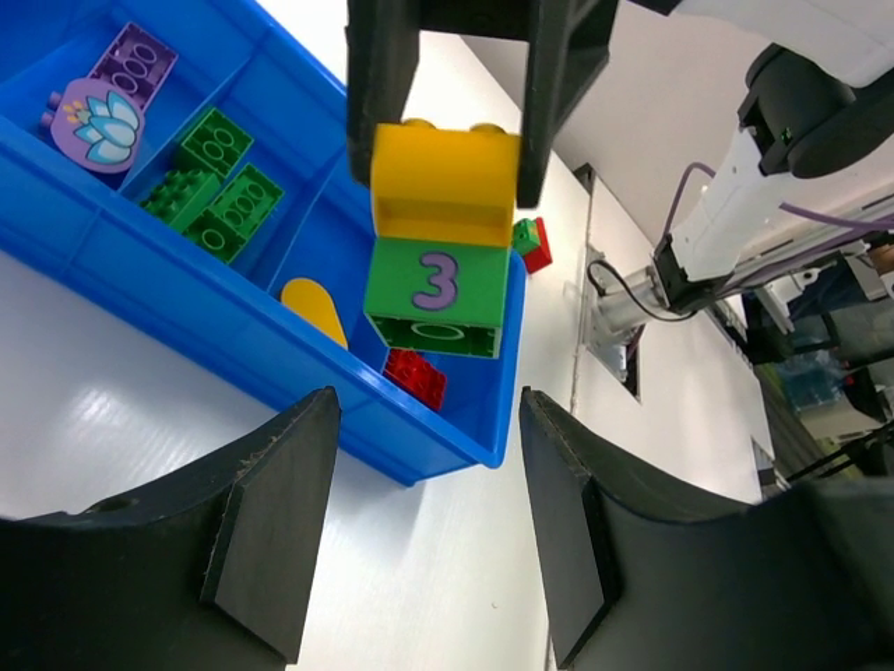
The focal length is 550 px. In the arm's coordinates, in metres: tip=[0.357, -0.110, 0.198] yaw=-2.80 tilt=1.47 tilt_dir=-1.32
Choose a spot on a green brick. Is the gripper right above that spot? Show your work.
Green brick: at (464, 327)
Where the gripper would land: (181, 533)
Gap right in the image: about -0.009 m, after correcting for the viewing angle (in raw pixels, the point is right of the landing spot)
Gap up in the image: about 0.008 m
Image right, in the arm's axes = (cos(yaw), sin(yaw)) = (cos(-2.80), sin(-2.80)) = (-0.942, -0.335)
Image up, in the arm's axes = (-sin(yaw), cos(yaw)) = (0.335, -0.942)
Move = gap right * image right + gap up * image up = -0.009 * (-0.942, -0.335) + 0.008 * (0.335, -0.942) = (0.011, -0.005) m
Target = tip + move = (0.357, -0.110) + (0.011, -0.005) = (0.368, -0.115) m
Length of the move = sqrt(0.011^2 + (-0.005)^2) = 0.012 m
Lined up (within 0.02 m)? 0.012 < 0.02, so yes
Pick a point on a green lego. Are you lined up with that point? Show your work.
Green lego: at (178, 199)
Where the gripper would land: (181, 533)
Gap right in the image: about -0.055 m
Gap up in the image: about 0.173 m
Image right, in the arm's axes = (cos(yaw), sin(yaw)) = (cos(-2.80), sin(-2.80)) = (-0.942, -0.335)
Image up, in the arm's axes = (-sin(yaw), cos(yaw)) = (0.335, -0.942)
Move = gap right * image right + gap up * image up = -0.055 * (-0.942, -0.335) + 0.173 * (0.335, -0.942) = (0.110, -0.145) m
Target = tip + move = (0.357, -0.110) + (0.110, -0.145) = (0.467, -0.255) m
Length of the move = sqrt(0.110^2 + (-0.145)^2) = 0.182 m
Lined up (within 0.02 m)? 0.182 >= 0.02, so no
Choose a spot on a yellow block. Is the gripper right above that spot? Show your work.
Yellow block: at (442, 185)
Where the gripper would land: (181, 533)
Gap right in the image: about -0.033 m, after correcting for the viewing angle (in raw pixels, the point is right of the landing spot)
Gap up in the image: about 0.024 m
Image right, in the arm's axes = (cos(yaw), sin(yaw)) = (cos(-2.80), sin(-2.80)) = (-0.942, -0.335)
Image up, in the arm's axes = (-sin(yaw), cos(yaw)) = (0.335, -0.942)
Move = gap right * image right + gap up * image up = -0.033 * (-0.942, -0.335) + 0.024 * (0.335, -0.942) = (0.039, -0.012) m
Target = tip + move = (0.357, -0.110) + (0.039, -0.012) = (0.396, -0.122) m
Length of the move = sqrt(0.039^2 + (-0.012)^2) = 0.041 m
Lined up (within 0.02 m)? 0.041 >= 0.02, so no
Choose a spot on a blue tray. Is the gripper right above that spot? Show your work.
Blue tray: at (78, 229)
Where the gripper would land: (181, 533)
Gap right in the image: about -0.091 m
Gap up in the image: about 0.110 m
Image right, in the arm's axes = (cos(yaw), sin(yaw)) = (cos(-2.80), sin(-2.80)) = (-0.942, -0.335)
Image up, in the arm's axes = (-sin(yaw), cos(yaw)) = (0.335, -0.942)
Move = gap right * image right + gap up * image up = -0.091 * (-0.942, -0.335) + 0.110 * (0.335, -0.942) = (0.123, -0.073) m
Target = tip + move = (0.357, -0.110) + (0.123, -0.073) = (0.480, -0.183) m
Length of the move = sqrt(0.123^2 + (-0.073)^2) = 0.143 m
Lined up (within 0.02 m)? 0.143 >= 0.02, so no
